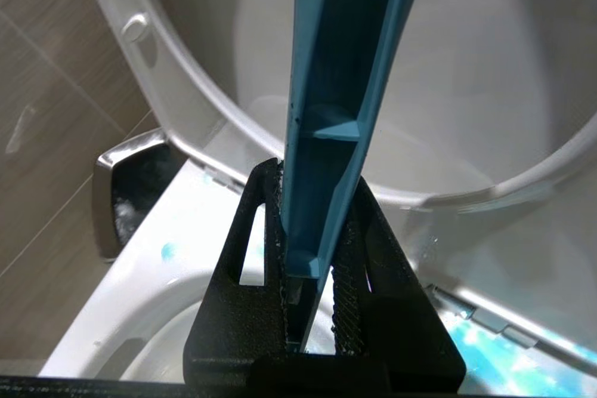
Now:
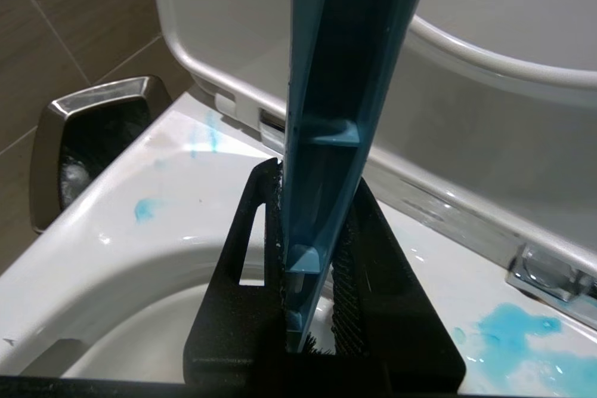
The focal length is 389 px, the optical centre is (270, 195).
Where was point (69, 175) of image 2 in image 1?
[120, 213]
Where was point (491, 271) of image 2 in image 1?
hidden
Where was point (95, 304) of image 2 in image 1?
[145, 315]
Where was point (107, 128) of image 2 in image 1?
[143, 170]
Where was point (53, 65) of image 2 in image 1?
[96, 128]
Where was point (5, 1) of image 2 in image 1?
[57, 92]
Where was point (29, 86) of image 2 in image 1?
[82, 147]
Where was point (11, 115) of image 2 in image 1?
[72, 171]
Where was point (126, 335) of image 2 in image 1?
[169, 331]
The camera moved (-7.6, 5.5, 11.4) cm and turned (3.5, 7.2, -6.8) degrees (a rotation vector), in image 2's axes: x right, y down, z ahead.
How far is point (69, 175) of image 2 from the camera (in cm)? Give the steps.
In image 1: (120, 213)
Lens distortion: small
With the camera's turn undone = (120, 213) rotated by (-3.5, -7.2, 6.8) degrees = (57, 217)
Parallax in y = 217 - 175 = 42 px
Pixels from centre = 217 - 195 = 22 px
Depth = (focal length * move down - pixels from centre * move ahead) / parallax = (389 * 5.5 - 22 * 11.4) / 42 = (2139.5 - 250.8) / 42 = 1888.7 / 42 = 45.0 cm
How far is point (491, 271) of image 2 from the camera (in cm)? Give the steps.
In image 1: hidden, so can't triangulate
Depth: about 21.8 cm
